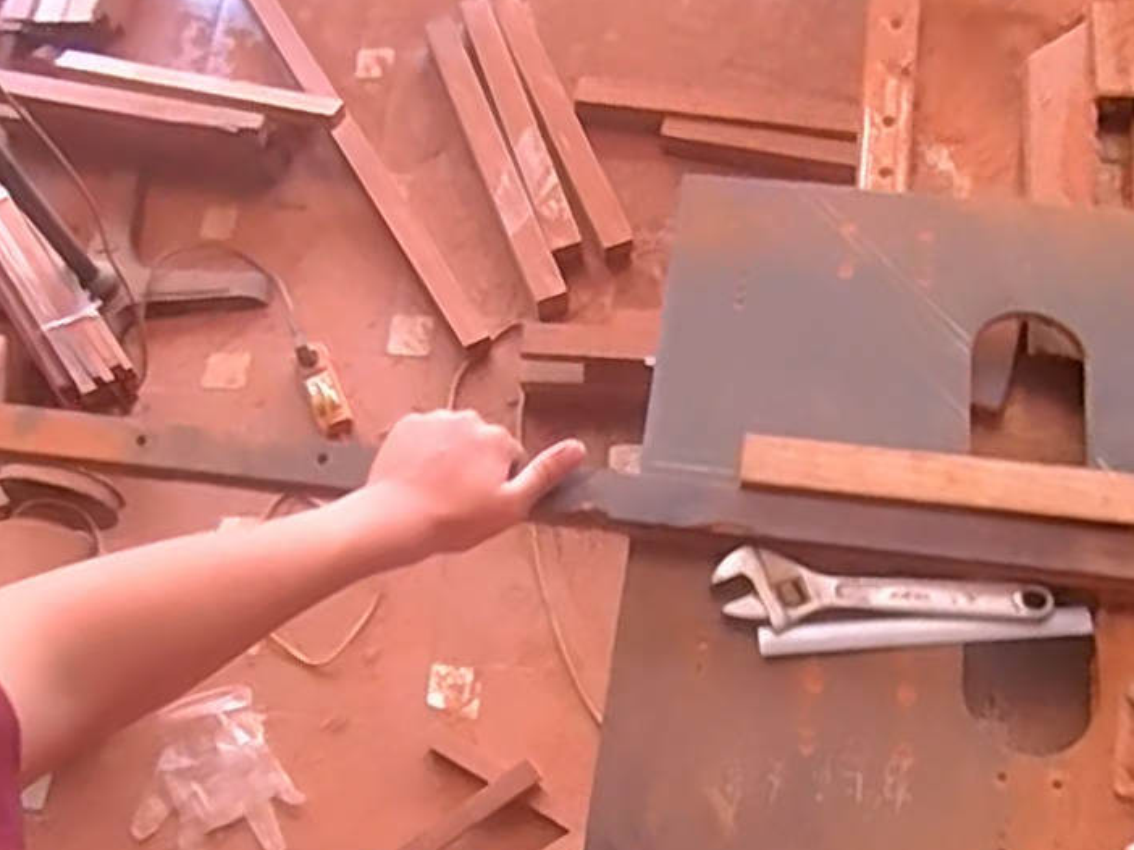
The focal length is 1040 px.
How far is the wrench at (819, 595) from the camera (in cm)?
62.4
